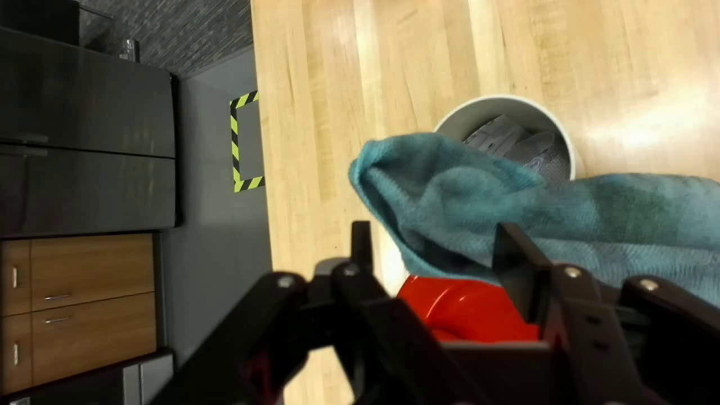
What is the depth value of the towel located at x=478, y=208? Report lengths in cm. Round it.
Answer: I'd say 19 centimeters.
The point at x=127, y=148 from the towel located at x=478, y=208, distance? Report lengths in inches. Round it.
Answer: 95 inches
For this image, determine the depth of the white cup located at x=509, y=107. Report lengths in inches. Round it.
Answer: Maybe 12 inches.
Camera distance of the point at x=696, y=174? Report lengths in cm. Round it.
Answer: The camera is 30 centimeters from the point at x=696, y=174.
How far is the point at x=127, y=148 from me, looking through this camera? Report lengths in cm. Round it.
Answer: That's 221 centimeters.
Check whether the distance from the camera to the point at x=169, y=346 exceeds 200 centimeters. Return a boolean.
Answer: True
